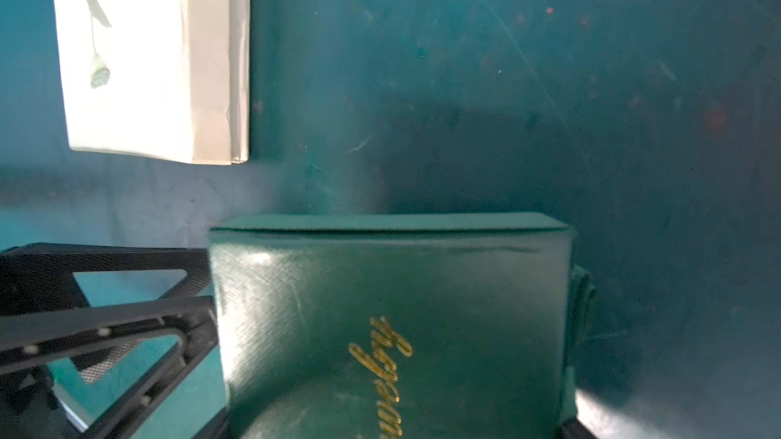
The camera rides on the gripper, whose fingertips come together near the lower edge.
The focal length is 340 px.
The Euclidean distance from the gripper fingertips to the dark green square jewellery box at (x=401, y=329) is 0.038 metres.
